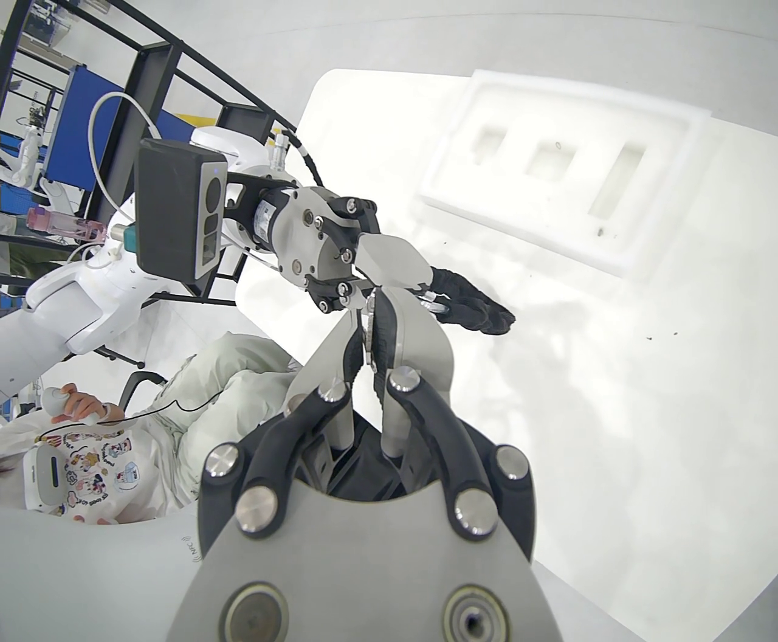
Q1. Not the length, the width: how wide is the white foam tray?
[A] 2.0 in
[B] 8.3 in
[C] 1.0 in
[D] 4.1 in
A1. [B] 8.3 in

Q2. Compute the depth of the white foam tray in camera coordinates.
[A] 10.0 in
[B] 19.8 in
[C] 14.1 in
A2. [C] 14.1 in

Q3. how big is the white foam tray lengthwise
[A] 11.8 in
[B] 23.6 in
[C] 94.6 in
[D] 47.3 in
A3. [A] 11.8 in

